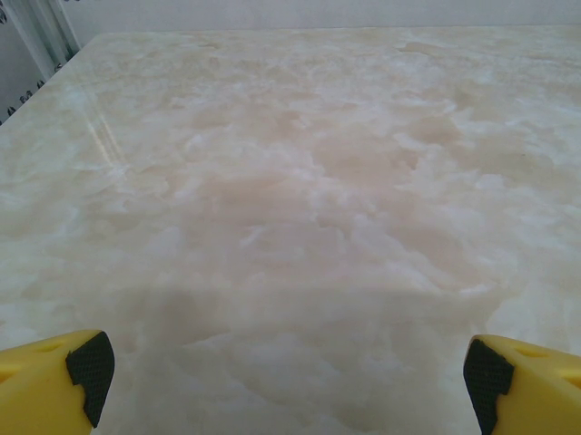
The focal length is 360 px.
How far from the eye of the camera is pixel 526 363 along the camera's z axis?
7.3cm

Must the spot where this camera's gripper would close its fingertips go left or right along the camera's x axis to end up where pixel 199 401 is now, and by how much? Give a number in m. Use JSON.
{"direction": "left", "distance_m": 0.036}

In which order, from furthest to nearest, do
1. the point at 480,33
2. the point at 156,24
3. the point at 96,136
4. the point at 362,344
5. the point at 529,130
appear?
the point at 156,24
the point at 480,33
the point at 96,136
the point at 529,130
the point at 362,344

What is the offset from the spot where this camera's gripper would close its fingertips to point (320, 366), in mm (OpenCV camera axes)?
(14, 28, 59)

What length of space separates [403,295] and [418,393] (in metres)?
0.04

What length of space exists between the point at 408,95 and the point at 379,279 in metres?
0.19

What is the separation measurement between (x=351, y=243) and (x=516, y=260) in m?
0.09

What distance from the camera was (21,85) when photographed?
1.261 feet

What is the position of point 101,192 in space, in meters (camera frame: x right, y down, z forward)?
(-0.121, -0.018, 0.234)

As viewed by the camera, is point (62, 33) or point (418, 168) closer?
point (418, 168)

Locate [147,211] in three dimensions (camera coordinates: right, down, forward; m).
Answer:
(-0.085, -0.006, 0.221)

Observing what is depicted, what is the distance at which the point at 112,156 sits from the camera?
10.25 inches

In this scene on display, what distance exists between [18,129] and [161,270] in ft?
0.69

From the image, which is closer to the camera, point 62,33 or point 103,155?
point 103,155

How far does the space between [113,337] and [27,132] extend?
21.8cm

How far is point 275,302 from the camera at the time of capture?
0.17 metres

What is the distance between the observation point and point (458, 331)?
16.0 cm

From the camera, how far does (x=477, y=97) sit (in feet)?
0.95

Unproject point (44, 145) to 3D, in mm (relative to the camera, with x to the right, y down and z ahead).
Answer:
(-187, -58, 275)

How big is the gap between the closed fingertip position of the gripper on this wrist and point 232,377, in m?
0.07

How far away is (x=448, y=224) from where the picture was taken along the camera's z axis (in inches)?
7.97

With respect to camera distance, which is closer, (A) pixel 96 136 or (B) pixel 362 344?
(B) pixel 362 344

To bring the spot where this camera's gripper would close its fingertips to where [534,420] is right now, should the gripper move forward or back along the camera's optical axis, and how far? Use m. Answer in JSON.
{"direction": "back", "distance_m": 0.024}

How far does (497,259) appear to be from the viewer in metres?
0.18

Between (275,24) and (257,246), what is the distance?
31.2 centimetres

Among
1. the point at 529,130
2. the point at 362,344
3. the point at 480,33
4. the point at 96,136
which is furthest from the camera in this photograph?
the point at 480,33

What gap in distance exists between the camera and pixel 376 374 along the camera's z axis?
0.489 feet
